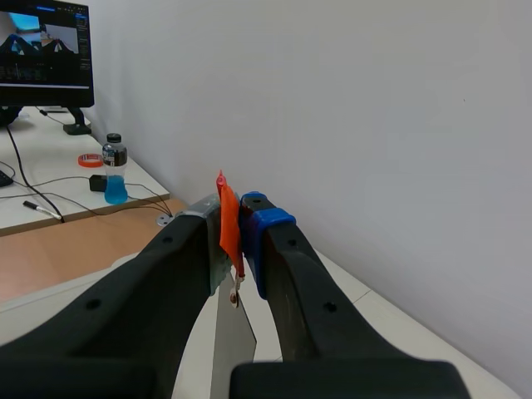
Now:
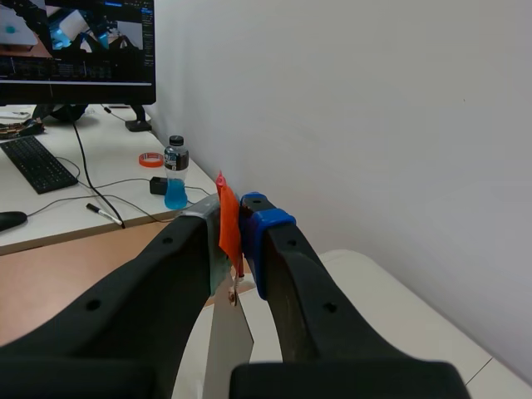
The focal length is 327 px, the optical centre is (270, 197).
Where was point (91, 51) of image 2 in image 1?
[23, 53]
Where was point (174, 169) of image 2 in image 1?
[112, 165]
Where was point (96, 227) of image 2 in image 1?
[34, 222]
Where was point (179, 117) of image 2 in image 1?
[118, 119]
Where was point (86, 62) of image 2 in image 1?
[18, 64]
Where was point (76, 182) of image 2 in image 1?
[12, 182]
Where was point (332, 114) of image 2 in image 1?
[250, 109]
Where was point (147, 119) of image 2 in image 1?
[86, 123]
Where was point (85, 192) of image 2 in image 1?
[21, 191]
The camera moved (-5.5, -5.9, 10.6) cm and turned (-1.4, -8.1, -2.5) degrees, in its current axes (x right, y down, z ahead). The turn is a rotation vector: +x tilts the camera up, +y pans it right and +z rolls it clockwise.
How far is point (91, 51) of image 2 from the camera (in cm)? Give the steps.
Same point in image 1: (23, 53)
Lens distortion: too large to triangulate
Depth by eye ≈ 107.1 cm
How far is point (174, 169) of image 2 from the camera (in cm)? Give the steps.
Same point in image 1: (112, 165)
Lens distortion: small
Without the rotation = (112, 165) rotated by (1.4, 8.1, 2.5) degrees = (167, 153)
Disparity in y = 153 − 169 = -16 px
Pixels from centre = 153 − 197 = -44 px
Depth = (focal length × move down − pixels from centre × move ahead) / disparity = (327 × (-5.9) − (-44) × 10.6) / (-16) = (-1929.3 − (-466.4)) / (-16) = -1462.9 / (-16) = 91.4 cm
